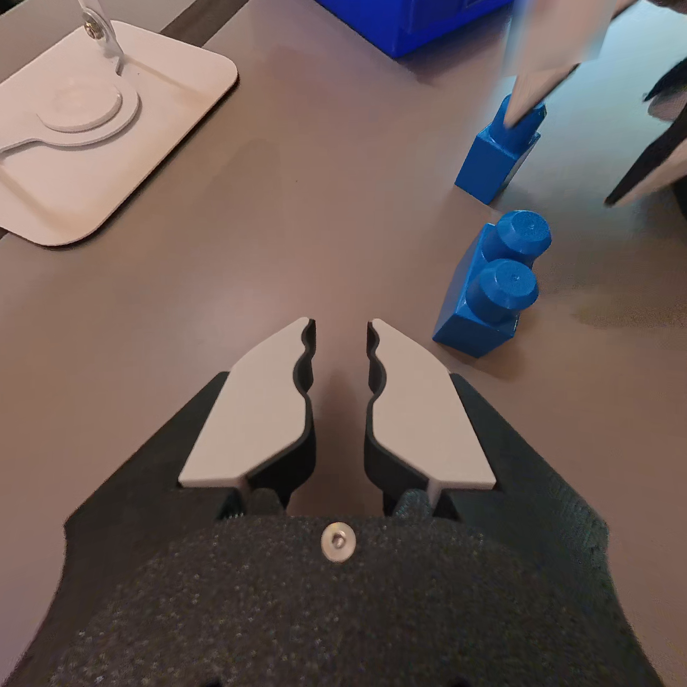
1. What's the depth of point [84, 316] in this frame? Roughly is fine.
18 cm
2. Guess how far point [429, 284] is from the lens. Roughly is fine.
19 cm
3. Which sits closer to the camera, point [323, 126] or point [251, 227], in this frame?
Point [251, 227]
4. depth of point [178, 200]
Roughly is fine.
21 cm
5. What depth does the camera see point [114, 490] at? Roughly is fine.
6 cm
6. Measure how far point [323, 126] and point [114, 490] are from each other. Roughly is fine.
28 cm
